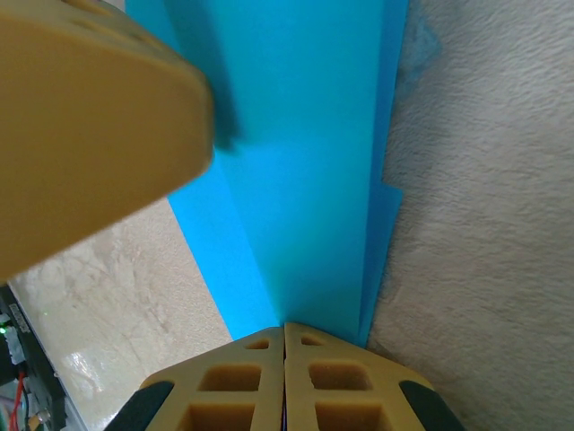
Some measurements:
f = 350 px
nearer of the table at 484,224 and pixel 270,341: The table at 484,224
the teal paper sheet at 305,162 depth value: 7.2 cm
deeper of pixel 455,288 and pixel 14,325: Pixel 14,325
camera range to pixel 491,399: 6.3 cm
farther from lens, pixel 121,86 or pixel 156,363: Pixel 156,363
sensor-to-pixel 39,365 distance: 31.4 cm
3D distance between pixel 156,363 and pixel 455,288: 14.0 cm
